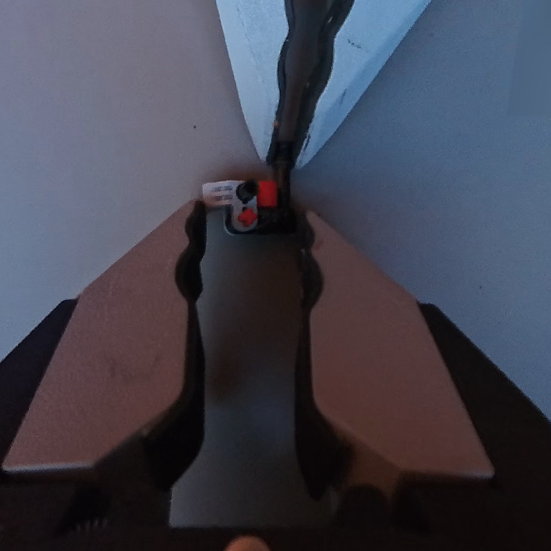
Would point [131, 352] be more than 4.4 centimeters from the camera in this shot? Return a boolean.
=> true
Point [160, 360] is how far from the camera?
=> approximately 8.0 centimeters
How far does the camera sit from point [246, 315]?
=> approximately 14.9 centimeters
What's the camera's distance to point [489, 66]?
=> approximately 17.2 centimeters
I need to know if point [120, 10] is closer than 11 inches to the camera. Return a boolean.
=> true
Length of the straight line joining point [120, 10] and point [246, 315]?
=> approximately 12.4 centimeters
